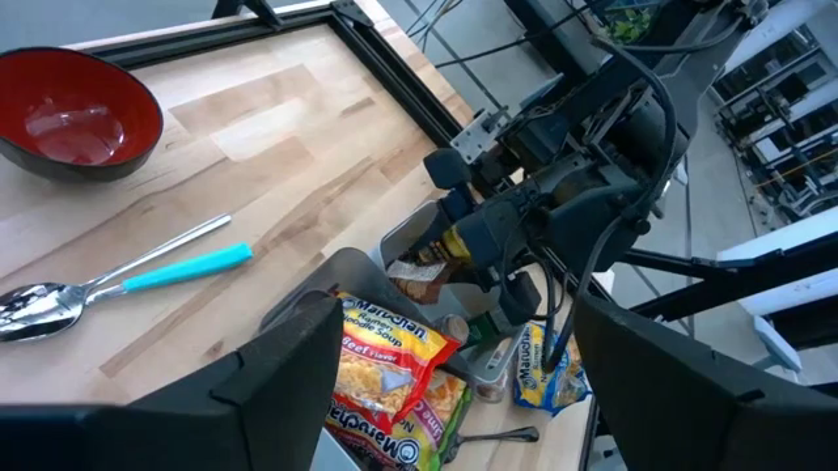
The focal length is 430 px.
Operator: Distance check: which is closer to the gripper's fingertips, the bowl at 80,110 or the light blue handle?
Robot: The light blue handle.
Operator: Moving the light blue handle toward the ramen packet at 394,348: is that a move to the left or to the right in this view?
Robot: Right.
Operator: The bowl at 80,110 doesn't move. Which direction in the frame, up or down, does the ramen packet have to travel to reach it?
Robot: Up.
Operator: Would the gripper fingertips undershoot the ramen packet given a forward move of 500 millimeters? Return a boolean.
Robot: False
